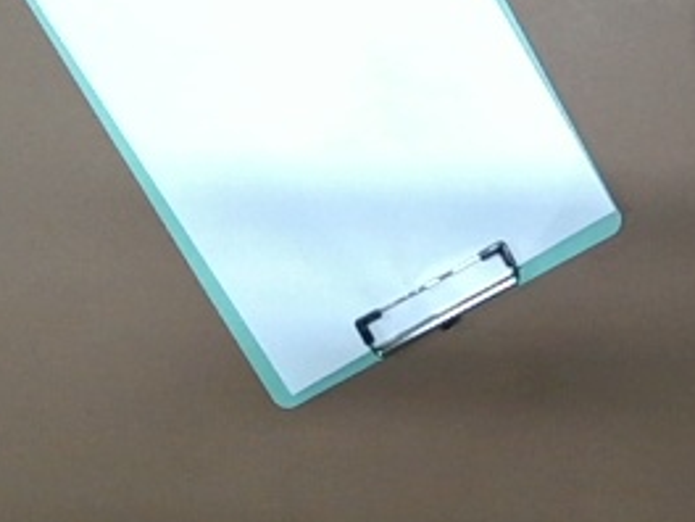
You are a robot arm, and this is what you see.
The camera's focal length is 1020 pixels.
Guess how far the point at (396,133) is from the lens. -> Roughly 21.6in.
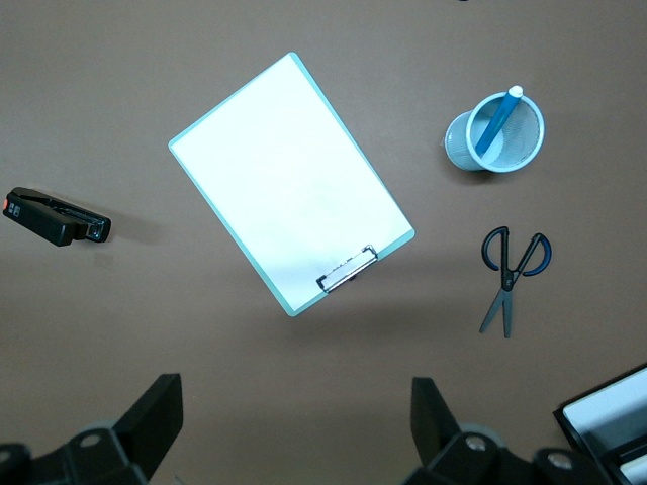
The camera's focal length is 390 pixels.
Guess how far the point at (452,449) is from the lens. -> Roughly 4.1in.
